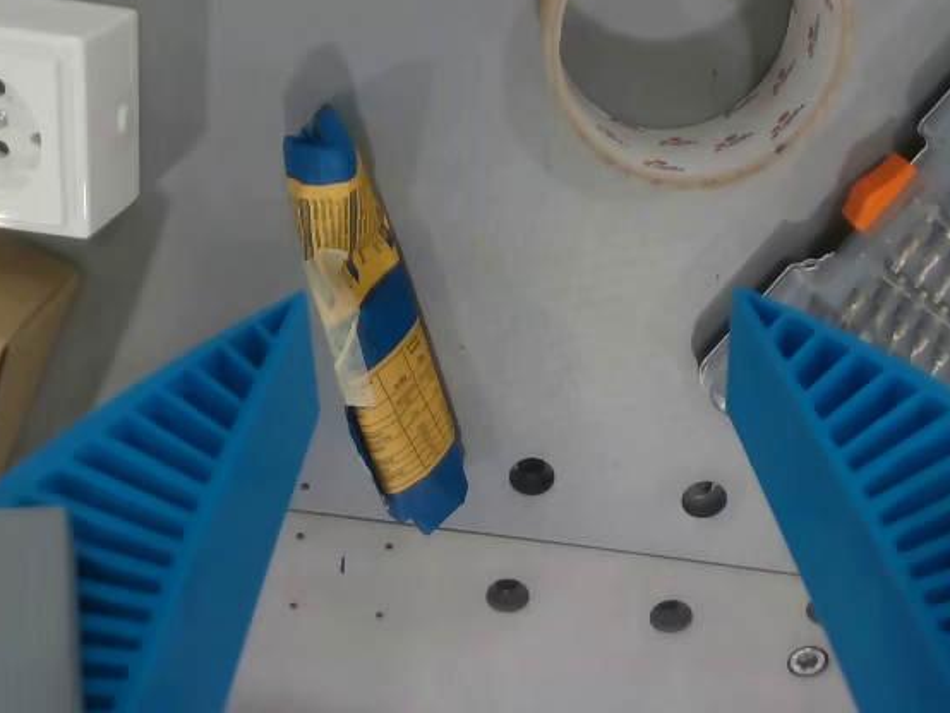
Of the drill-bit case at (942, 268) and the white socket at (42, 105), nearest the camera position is the white socket.
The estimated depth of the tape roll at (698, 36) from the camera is 33.9 cm.
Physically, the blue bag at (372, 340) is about 15.2 cm in length.
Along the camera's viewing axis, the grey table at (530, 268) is 37.3 cm out.
